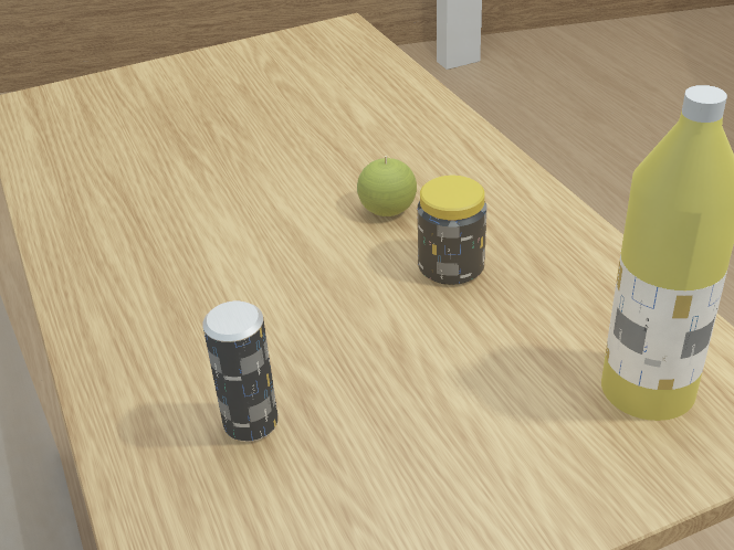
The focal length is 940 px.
the jar at pixel (451,230) to the bottle at pixel (673,263) dist: 281mm
more distant of the jar at pixel (451,230) / the bottle at pixel (673,263): the jar
real distance the can at pixel (241,370) to the point at (680,229): 382mm
farther object (the can at pixel (241,370) | the point at (421,238)): the point at (421,238)
the point at (421,238)–the point at (231,357) distance: 305mm
